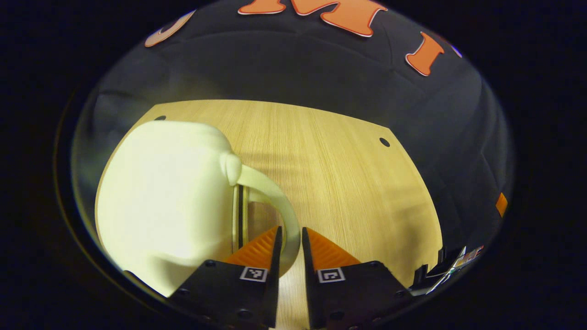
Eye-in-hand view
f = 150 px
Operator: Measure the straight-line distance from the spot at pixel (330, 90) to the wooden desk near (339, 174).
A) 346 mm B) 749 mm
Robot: A) 346 mm
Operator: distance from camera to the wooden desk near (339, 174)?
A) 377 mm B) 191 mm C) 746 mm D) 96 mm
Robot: A) 377 mm
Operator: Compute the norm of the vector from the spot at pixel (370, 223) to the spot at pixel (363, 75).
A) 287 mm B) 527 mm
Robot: B) 527 mm
